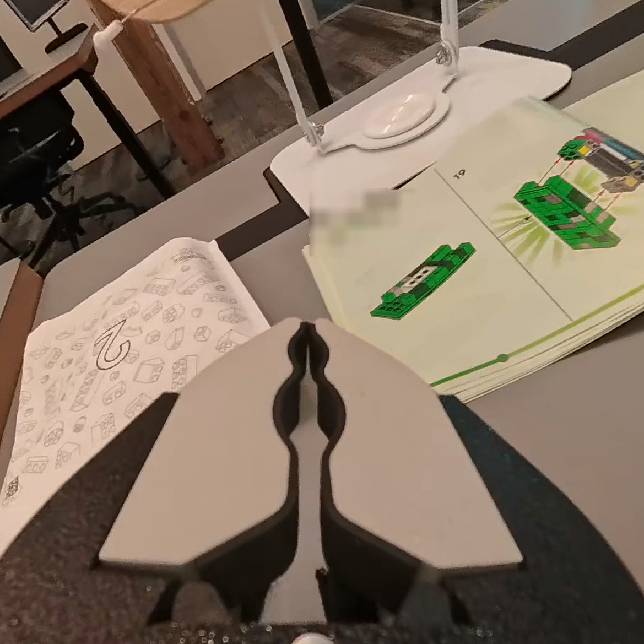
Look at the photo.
Operator: Please give distance of the open manual at pixel [524, 283] from the printed paper bag at pixel [134, 374]. (in inches)
Robot: Looks like 8.8 in.
Operator: From where the camera is, is the surface at [622, 400] the more distant one compared to the printed paper bag at pixel [134, 374]? (Y/N)
Robot: N
Operator: Camera distance of the open manual at pixel [524, 283], in inches?
Robot: 9.1 in from the camera.
Operator: Based on this photo, what's the distance between the surface at [187, 59] and the surface at [183, 147], in inches?
Robot: I get 55.9 in.
Operator: What depth does the camera see the surface at [187, 538] at, in inches?
Robot: Looks like 2.5 in.
